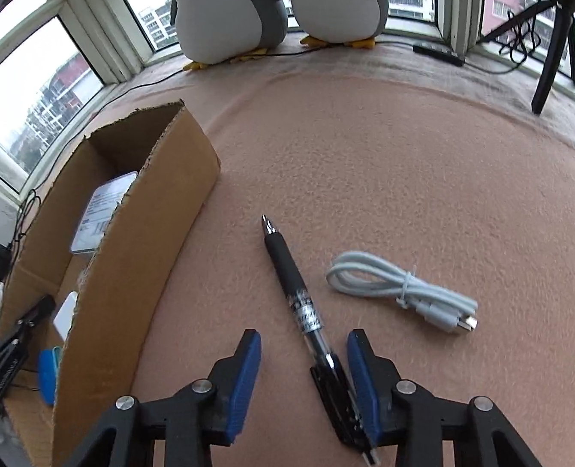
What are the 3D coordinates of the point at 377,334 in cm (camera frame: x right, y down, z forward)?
(4.4, 4.9, 11.7)

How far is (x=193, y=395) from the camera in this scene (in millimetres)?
66

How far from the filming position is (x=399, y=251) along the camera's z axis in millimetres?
136

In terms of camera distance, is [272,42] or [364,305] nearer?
[364,305]

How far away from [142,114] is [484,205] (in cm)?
24.9

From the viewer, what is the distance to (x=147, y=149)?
0.660 ft

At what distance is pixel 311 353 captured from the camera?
0.119 m

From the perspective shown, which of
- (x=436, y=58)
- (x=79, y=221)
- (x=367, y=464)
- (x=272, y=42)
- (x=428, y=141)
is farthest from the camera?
(x=272, y=42)

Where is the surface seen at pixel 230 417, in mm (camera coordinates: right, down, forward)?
(-18, 53, 63)

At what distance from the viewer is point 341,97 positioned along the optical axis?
0.720 ft

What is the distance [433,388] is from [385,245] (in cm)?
8.0

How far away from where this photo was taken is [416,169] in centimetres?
16.0

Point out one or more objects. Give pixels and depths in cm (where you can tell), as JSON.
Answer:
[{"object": "white cable", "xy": [401, 292]}, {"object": "pink cloth", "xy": [430, 162], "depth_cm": 16.1}, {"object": "black pen", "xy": [290, 284], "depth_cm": 13.3}]

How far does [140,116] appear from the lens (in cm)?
17.1

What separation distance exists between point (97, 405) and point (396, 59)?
41.5cm

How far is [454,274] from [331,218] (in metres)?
0.078

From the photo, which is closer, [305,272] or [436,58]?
[305,272]

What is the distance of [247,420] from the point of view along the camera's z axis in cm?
10.9
